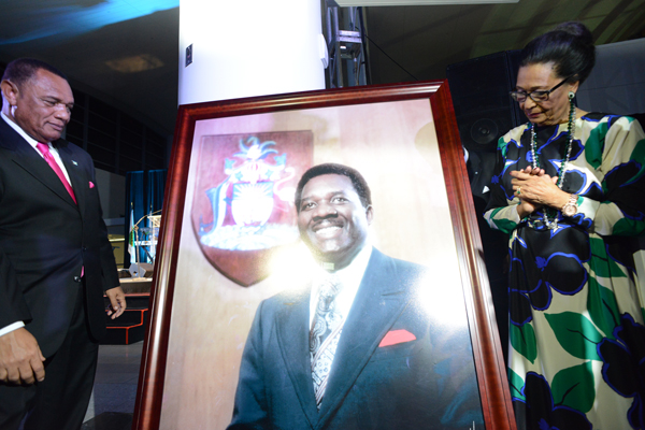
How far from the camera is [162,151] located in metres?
10.9

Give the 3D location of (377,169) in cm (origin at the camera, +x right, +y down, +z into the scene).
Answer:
(11, -9, 67)

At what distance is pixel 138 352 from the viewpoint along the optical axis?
2988 millimetres

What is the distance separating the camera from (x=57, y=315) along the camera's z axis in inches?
32.1

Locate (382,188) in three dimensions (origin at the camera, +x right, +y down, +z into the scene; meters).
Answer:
(0.12, -0.05, 0.65)

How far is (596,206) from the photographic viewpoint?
737mm

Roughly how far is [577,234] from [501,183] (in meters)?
0.22

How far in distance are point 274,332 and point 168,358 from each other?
204mm

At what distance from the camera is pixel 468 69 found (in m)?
2.02

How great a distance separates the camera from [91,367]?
2.99ft

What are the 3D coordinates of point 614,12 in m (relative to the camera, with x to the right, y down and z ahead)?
(5.14, -3.57, 5.86)

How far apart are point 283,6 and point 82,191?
0.96m

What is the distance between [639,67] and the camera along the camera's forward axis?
296 centimetres

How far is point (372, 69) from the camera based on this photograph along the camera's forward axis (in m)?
7.64

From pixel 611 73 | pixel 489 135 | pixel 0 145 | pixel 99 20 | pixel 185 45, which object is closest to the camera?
pixel 0 145

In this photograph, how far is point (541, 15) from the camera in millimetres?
5957

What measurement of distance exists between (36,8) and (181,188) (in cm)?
691

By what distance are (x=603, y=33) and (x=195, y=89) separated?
8.49m

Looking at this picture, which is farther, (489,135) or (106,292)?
(489,135)

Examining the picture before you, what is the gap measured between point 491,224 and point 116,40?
751 centimetres

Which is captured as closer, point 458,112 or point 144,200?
point 458,112

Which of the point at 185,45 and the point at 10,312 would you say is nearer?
the point at 10,312

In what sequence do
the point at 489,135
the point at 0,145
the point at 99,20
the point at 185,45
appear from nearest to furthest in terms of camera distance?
the point at 0,145, the point at 185,45, the point at 489,135, the point at 99,20
